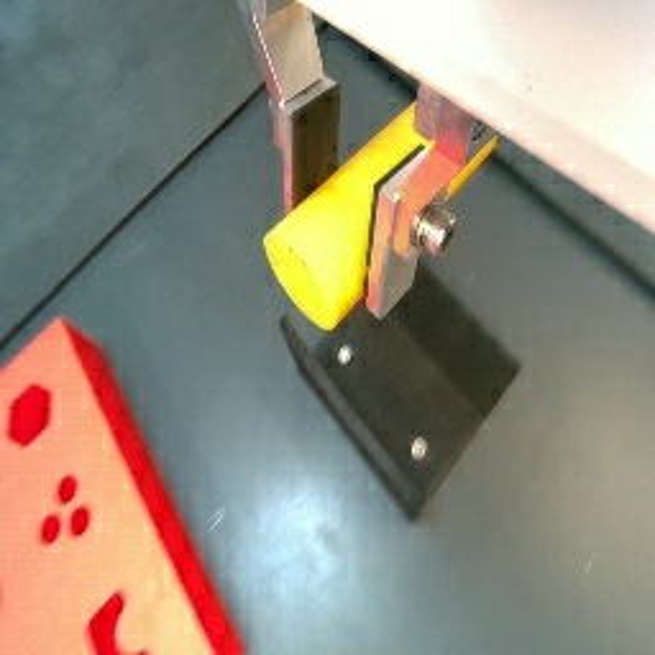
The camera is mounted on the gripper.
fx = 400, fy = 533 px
Query: I want to know how far the surface at (19, 157) is from the camera.
Result: 34.3 cm
Query: camera to the surface at (367, 446) distance pls
Result: 24.1 cm
Query: Distance of the surface at (502, 372) from the lens?
Result: 27.1 cm
Query: The surface at (67, 530) and the surface at (134, 108): how much farther off is the second one?
Result: 11.3 cm
Query: Can you tell how far the surface at (446, 443) is from the camera?
Result: 28.5 cm
